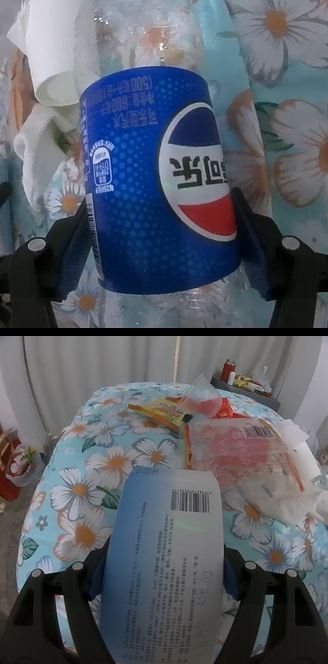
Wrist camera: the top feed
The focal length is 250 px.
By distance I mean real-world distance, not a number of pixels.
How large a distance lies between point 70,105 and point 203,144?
0.401 feet

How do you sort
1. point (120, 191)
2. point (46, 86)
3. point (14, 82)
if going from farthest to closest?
point (14, 82)
point (46, 86)
point (120, 191)

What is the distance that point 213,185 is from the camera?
0.095 metres

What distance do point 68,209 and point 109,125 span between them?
113 mm

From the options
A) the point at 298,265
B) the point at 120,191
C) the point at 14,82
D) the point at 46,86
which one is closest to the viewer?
the point at 298,265

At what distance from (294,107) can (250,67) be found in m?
0.029

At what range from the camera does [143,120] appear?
0.093 meters

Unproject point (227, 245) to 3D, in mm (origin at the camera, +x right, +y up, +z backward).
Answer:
(25, -32, -93)

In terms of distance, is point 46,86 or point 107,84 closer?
point 107,84

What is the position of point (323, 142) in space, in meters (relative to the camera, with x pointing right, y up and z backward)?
(0.064, 0.007, -0.086)

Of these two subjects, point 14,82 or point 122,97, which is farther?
point 14,82

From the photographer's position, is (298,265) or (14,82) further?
(14,82)

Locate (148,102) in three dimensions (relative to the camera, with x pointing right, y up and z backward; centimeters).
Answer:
(-0.6, 2.3, -9.3)

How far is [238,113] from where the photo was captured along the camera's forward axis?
10.8cm

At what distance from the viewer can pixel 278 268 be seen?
2.83 inches

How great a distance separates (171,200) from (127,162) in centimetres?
2.1

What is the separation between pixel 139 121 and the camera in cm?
9.3

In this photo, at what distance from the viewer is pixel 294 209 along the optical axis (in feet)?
0.305

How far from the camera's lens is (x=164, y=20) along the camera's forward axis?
0.108 meters

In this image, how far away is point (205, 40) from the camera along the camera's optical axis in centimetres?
11.7

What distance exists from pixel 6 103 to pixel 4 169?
0.104 metres

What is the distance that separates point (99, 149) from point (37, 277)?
2.14 inches

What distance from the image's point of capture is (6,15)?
1.003m
